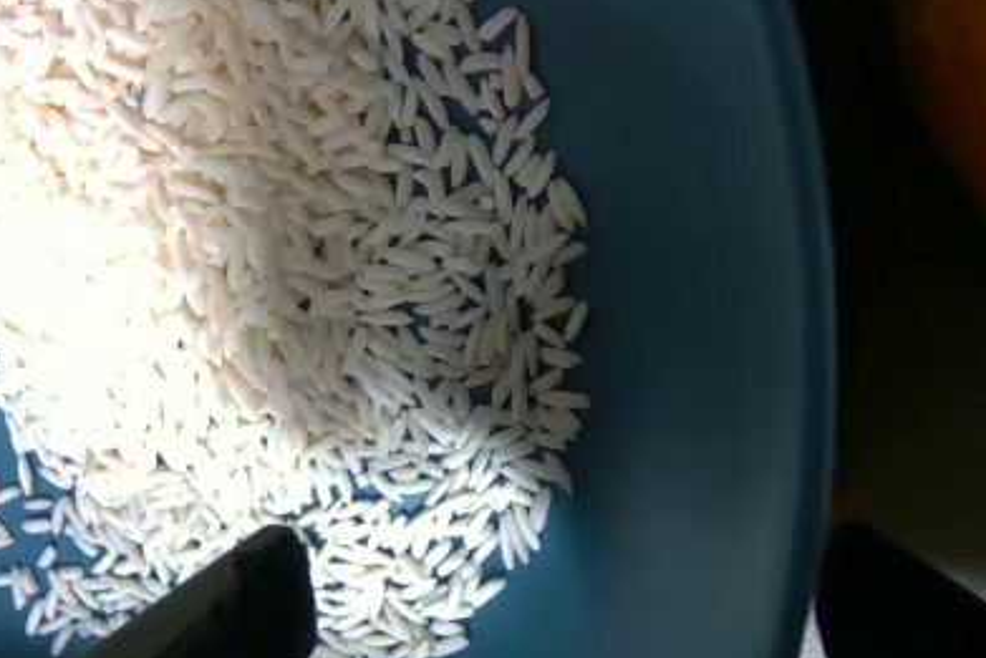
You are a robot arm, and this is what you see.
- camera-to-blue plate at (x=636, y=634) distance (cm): 9
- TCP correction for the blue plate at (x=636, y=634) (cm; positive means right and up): [+1, -1]
